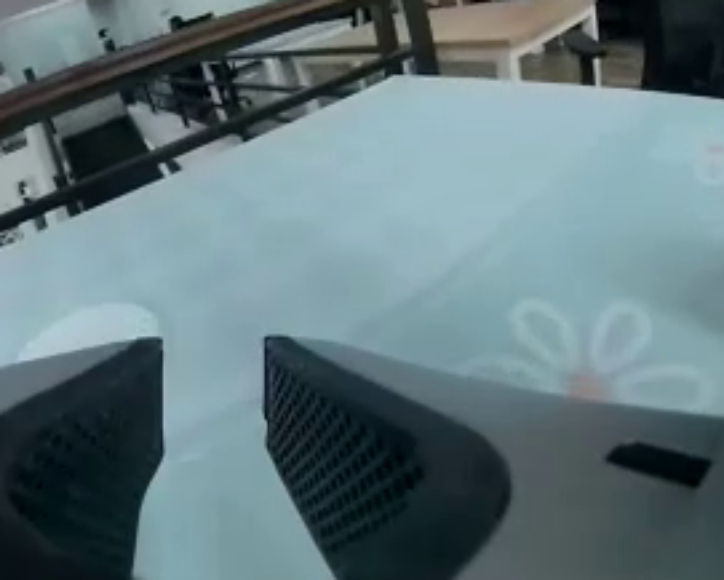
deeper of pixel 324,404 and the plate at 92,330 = The plate at 92,330.
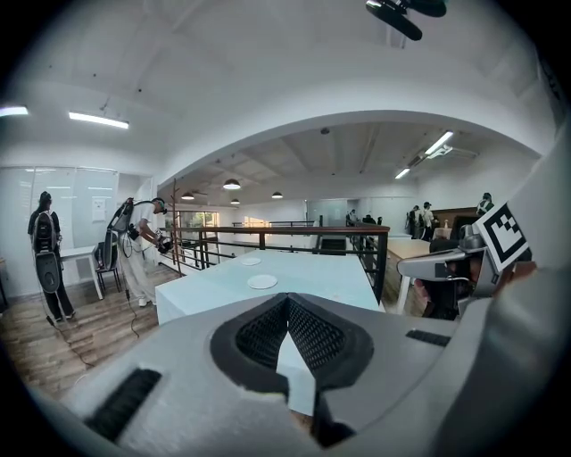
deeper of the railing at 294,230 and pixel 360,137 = Pixel 360,137.
